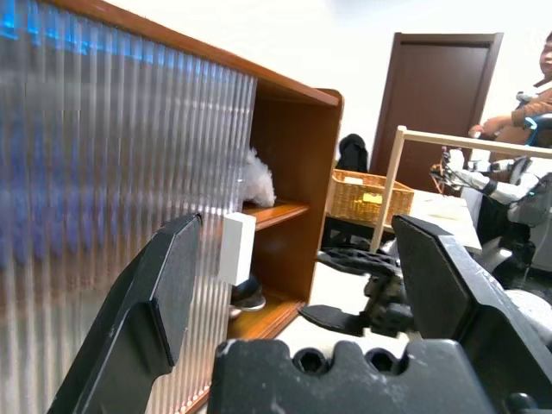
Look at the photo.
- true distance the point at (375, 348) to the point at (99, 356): 5.1 centimetres.
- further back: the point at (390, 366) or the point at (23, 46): The point at (23, 46).
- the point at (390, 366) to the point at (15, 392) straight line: 21.7 centimetres.
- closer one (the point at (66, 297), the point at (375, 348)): The point at (375, 348).
